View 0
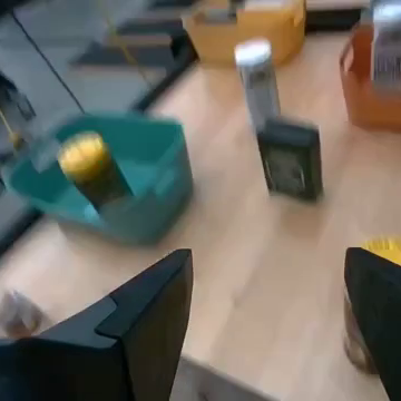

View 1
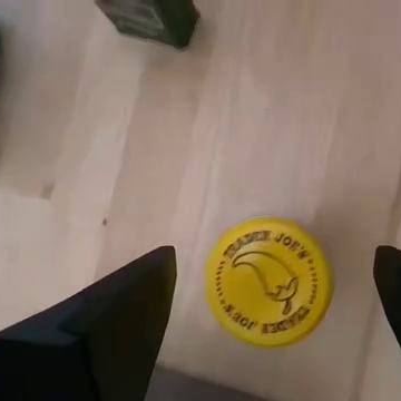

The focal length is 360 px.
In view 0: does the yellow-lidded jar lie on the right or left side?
Left
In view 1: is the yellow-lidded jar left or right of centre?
Right
